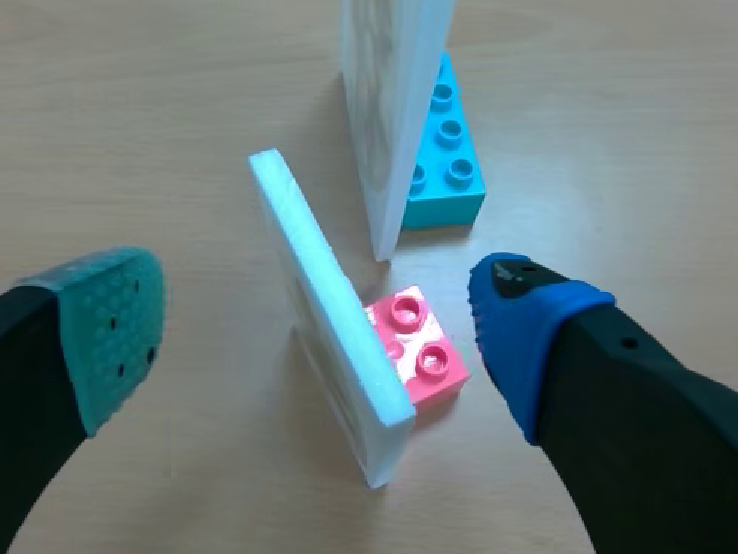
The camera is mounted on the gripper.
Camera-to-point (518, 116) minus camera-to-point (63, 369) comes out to fourteen centimetres.
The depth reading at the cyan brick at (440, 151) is twenty centimetres.
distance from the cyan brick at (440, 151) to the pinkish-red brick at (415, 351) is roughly seven centimetres
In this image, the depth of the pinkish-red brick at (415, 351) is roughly eighteen centimetres.
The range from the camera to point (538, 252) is twenty-one centimetres.
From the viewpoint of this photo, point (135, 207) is twenty-one centimetres away.
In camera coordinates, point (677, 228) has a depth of twenty-two centimetres.
